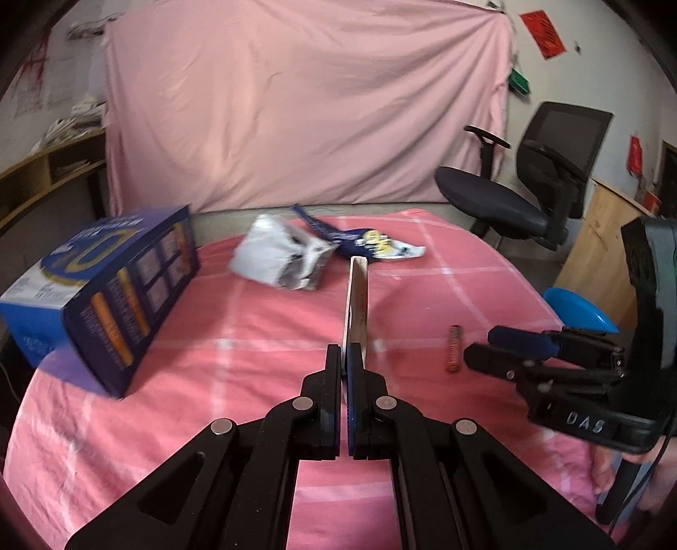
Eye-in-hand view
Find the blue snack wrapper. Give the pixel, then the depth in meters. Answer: column 372, row 245, 0.258 meters
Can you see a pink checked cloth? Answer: Yes.
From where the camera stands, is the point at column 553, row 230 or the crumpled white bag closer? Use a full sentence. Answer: Between the point at column 553, row 230 and the crumpled white bag, the one closer to the camera is the crumpled white bag.
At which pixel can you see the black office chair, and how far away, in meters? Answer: column 498, row 199, 0.620 meters
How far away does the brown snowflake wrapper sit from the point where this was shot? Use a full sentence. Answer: I can't tell, because I don't see any brown snowflake wrapper.
